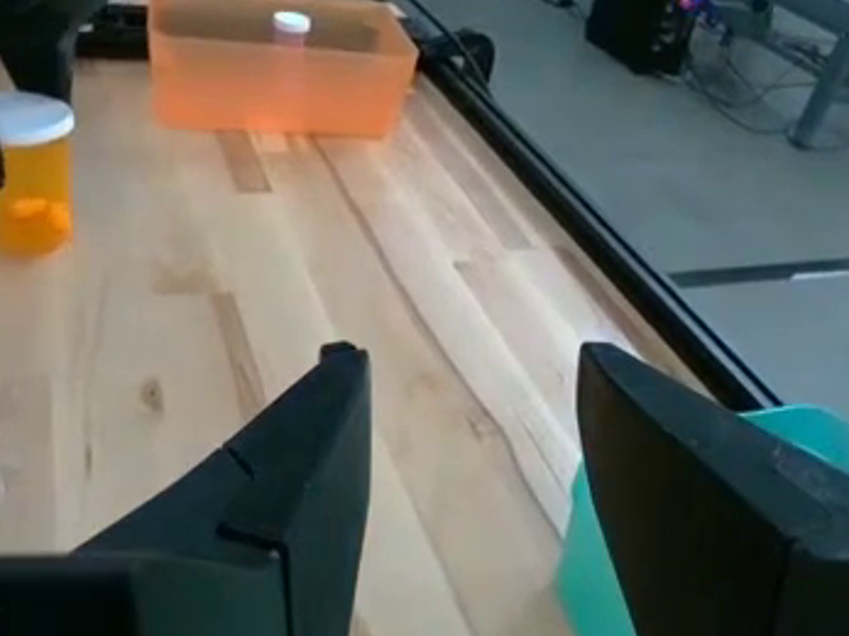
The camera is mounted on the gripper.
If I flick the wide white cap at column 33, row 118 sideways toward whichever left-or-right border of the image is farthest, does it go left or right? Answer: Right.
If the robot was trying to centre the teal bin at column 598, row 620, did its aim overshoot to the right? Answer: No.
